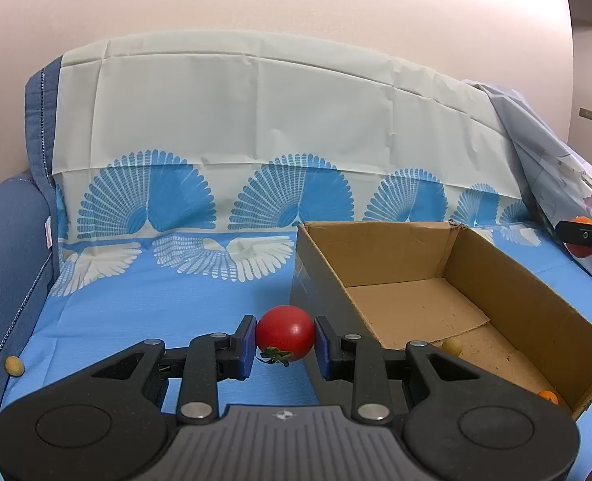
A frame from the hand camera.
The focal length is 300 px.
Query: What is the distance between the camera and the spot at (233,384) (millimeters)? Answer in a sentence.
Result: Relative to the camera, the spot at (233,384) sits at a depth of 302 mm.
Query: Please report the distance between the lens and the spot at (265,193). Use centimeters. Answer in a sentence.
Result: The spot at (265,193) is at a depth of 58.4 cm.
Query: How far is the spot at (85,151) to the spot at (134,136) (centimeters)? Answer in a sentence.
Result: As the crow flies, the spot at (85,151) to the spot at (134,136) is 10.0 cm.
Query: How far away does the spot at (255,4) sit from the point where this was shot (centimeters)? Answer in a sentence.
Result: The spot at (255,4) sits 58.3 cm from the camera.
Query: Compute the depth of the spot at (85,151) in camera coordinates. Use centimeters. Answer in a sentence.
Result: The distance from the camera to the spot at (85,151) is 43.2 cm.
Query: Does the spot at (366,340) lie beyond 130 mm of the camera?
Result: nope
